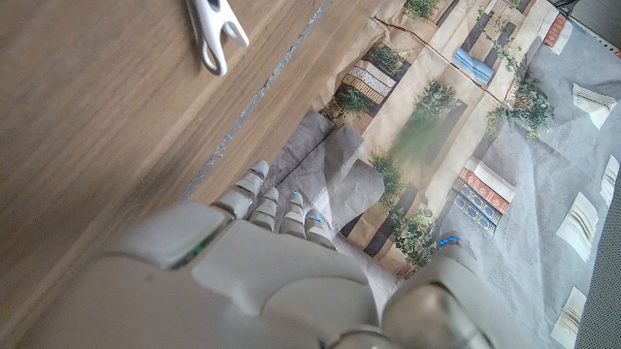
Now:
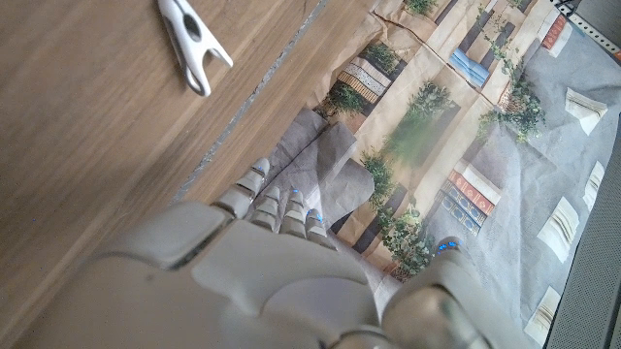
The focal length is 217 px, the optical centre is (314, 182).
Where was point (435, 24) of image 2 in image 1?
[436, 26]
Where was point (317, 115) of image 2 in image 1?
[323, 118]
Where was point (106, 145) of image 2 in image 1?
[119, 122]
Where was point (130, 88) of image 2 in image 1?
[146, 60]
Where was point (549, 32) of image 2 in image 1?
[550, 31]
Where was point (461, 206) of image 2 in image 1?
[474, 204]
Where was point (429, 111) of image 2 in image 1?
[435, 110]
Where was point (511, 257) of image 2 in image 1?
[531, 256]
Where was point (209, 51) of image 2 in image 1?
[224, 29]
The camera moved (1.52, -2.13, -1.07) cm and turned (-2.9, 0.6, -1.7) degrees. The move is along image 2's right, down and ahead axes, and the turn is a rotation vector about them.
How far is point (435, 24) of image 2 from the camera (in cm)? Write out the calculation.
Match in image 1: (436, 26)
Lens distortion: small, but non-square pixels can throw off triangulation
Depth by eye ≈ 62.8 cm
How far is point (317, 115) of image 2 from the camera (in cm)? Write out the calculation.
Match in image 1: (323, 118)
Lens distortion: small
Corrected for the turn = (323, 118) rotated by (2.9, -0.6, 1.7) degrees = (323, 106)
Parallax in y = 106 - 115 = -9 px, too small to triangulate
Depth by eye ≈ 55.7 cm
